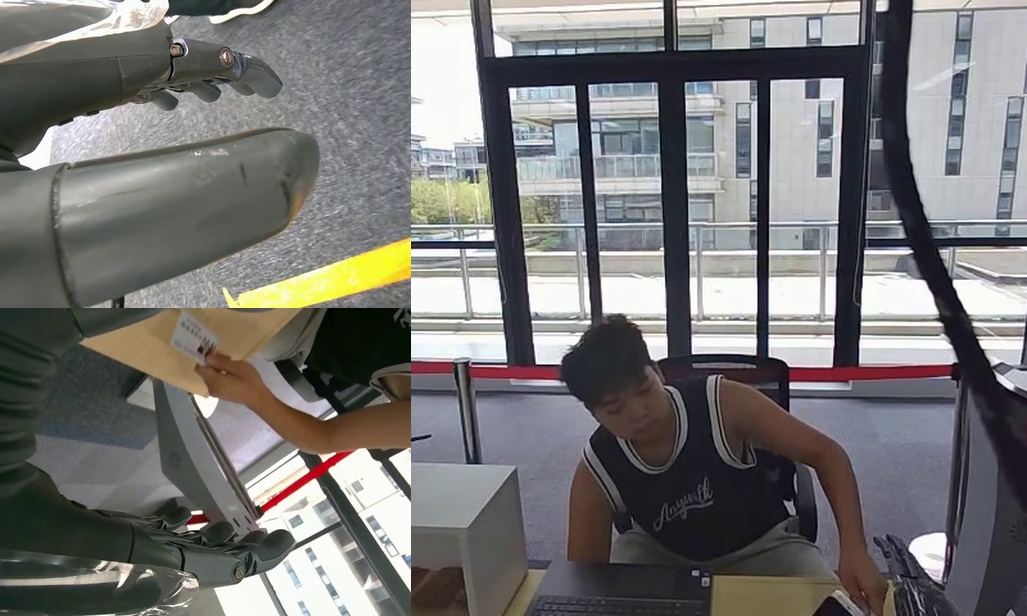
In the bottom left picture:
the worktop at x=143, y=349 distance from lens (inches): 17
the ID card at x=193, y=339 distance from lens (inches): 18
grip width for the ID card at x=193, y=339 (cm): 6
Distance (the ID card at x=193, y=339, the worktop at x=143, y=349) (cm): 9
